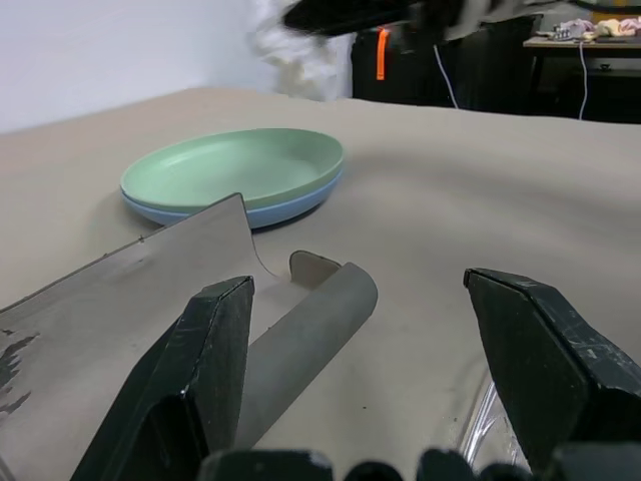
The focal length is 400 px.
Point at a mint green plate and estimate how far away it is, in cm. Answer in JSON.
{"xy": [274, 165], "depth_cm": 41.6}
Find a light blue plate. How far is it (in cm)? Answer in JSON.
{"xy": [274, 214], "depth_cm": 29.5}
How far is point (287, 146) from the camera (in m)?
0.44
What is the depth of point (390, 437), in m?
0.16
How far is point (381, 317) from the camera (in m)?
0.21
